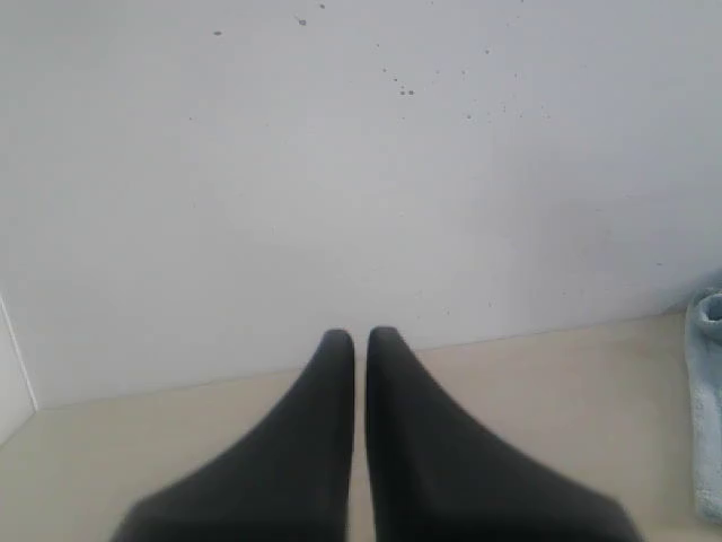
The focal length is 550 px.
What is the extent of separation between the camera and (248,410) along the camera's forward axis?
635 millimetres

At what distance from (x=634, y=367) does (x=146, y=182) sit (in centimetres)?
57.8

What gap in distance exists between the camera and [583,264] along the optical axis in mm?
686

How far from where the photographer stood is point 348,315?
70.1cm

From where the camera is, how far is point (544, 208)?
0.67 m

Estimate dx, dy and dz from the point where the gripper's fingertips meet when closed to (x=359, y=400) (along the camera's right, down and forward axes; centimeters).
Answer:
(-0.2, -0.1, -0.9)

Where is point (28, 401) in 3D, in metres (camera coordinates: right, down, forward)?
(-0.421, 0.198, 0.715)

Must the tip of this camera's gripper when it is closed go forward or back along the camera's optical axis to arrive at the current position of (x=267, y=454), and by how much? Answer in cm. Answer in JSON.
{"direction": "back", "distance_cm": 5.1}

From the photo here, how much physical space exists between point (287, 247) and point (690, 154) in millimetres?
486

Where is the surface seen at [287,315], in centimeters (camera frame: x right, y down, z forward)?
(-9.1, 8.8, 70.1)

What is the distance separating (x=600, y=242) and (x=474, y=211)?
160 mm

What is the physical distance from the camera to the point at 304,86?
2.058 feet

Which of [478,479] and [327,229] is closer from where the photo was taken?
[478,479]

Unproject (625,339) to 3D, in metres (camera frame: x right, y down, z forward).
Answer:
(0.310, 0.109, 0.652)

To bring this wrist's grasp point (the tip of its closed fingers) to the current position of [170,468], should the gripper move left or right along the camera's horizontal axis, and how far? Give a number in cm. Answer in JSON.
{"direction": "left", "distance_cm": 18.6}

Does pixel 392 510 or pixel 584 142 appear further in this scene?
pixel 584 142

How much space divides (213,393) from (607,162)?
54.8 cm

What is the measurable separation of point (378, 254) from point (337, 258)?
5.0cm

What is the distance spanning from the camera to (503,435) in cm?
51.1

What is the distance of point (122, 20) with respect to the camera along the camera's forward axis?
0.61m

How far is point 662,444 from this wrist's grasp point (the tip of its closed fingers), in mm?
445

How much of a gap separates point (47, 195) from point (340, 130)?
1.152 feet

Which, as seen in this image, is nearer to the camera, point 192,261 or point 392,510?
point 392,510

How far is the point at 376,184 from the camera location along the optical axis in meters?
0.66

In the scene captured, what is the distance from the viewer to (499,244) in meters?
0.68
